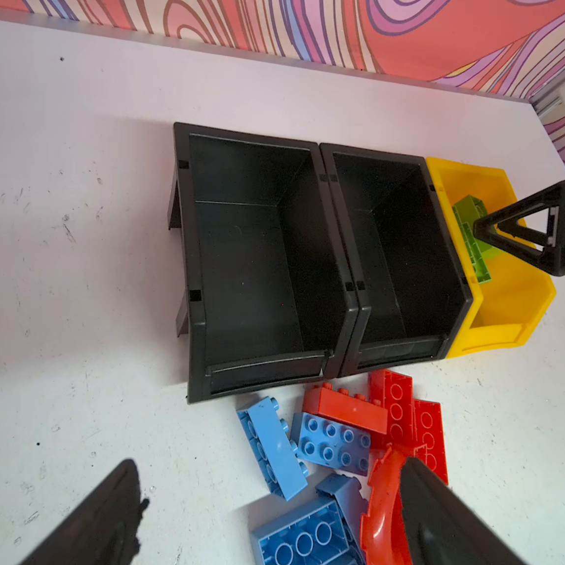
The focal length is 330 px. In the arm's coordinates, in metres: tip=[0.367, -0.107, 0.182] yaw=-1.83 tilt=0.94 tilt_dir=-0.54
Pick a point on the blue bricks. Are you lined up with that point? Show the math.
Blue bricks: at (298, 544)
Going straight down, the gripper lands at: (184, 461)
Offset right in the picture ~ 0.084 m
Offset up in the picture ~ -0.052 m
Picture right, in the arm's axes = (cos(yaw), sin(yaw)) = (cos(-1.83), sin(-1.83)) = (-0.256, -0.967)
Picture up, in the arm's axes = (-sin(yaw), cos(yaw)) = (0.967, -0.256)
Move = offset right * picture right + offset up * picture up = 0.084 * (-0.256, -0.967) + (-0.052) * (0.967, -0.256) = (-0.072, -0.068) m
Goal = tip + move = (0.367, -0.107) + (-0.072, -0.068) = (0.295, -0.175) m
Length of the move = sqrt((-0.072)**2 + (-0.068)**2) = 0.099 m
Lined up (within 0.02 m)? 0.099 >= 0.02, so no
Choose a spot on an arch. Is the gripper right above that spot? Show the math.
Arch: at (382, 517)
Going straight down, the gripper lands at: (184, 461)
Offset right in the picture ~ 0.132 m
Offset up in the picture ~ -0.033 m
Picture right, in the arm's axes = (cos(yaw), sin(yaw)) = (cos(-1.83), sin(-1.83)) = (-0.256, -0.967)
Picture up, in the arm's axes = (-sin(yaw), cos(yaw)) = (0.967, -0.256)
Move = offset right * picture right + offset up * picture up = 0.132 * (-0.256, -0.967) + (-0.033) * (0.967, -0.256) = (-0.066, -0.119) m
Goal = tip + move = (0.367, -0.107) + (-0.066, -0.119) = (0.301, -0.226) m
Length of the move = sqrt((-0.066)**2 + (-0.119)**2) = 0.136 m
Lined up (within 0.02 m)? 0.136 >= 0.02, so no
